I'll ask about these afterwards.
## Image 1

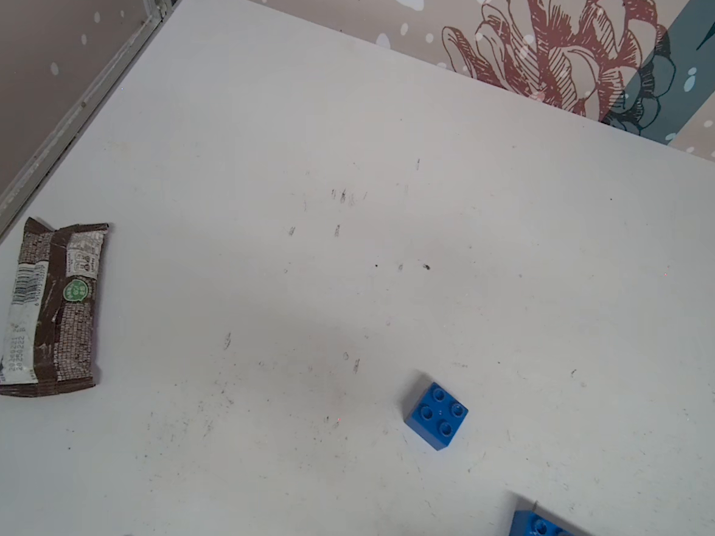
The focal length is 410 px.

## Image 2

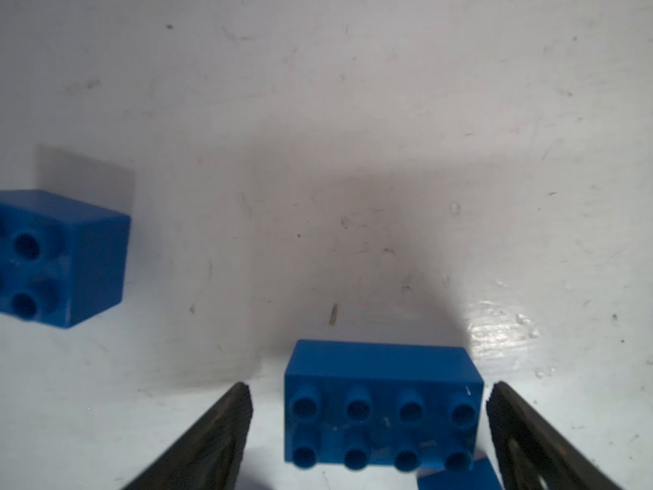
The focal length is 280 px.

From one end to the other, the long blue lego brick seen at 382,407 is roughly 6cm.
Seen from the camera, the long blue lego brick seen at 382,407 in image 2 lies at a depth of 9cm.
